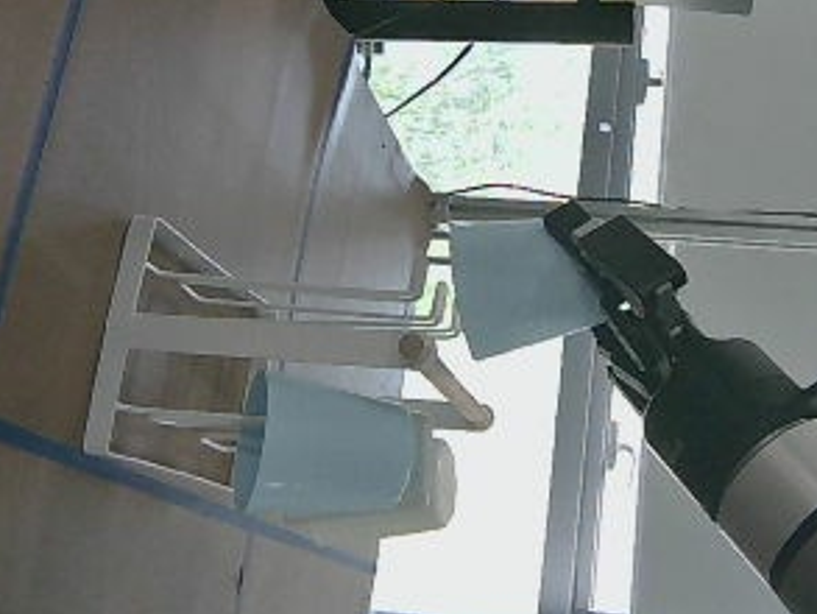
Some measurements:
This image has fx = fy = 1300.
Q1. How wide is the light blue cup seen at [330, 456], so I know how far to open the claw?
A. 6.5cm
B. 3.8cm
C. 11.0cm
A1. A

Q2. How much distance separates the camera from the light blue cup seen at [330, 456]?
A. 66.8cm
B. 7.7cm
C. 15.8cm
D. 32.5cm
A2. A

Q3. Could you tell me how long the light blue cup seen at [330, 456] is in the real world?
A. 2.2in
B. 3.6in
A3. B

